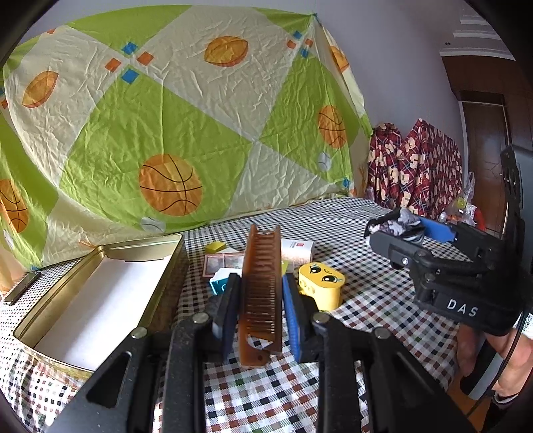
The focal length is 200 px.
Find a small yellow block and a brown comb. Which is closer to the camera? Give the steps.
Small yellow block: pixel (215, 247), depth ~ 34.6 cm
Brown comb: pixel (262, 266), depth ~ 12.3 cm
Compare the depths: 12.3 < 34.6
Closer to the camera: brown comb
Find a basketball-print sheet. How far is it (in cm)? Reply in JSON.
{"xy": [167, 117], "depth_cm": 39.8}
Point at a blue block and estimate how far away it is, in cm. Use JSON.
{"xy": [218, 284], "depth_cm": 20.8}
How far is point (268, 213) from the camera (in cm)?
58.7
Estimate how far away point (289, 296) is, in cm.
9.4
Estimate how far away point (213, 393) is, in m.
0.119
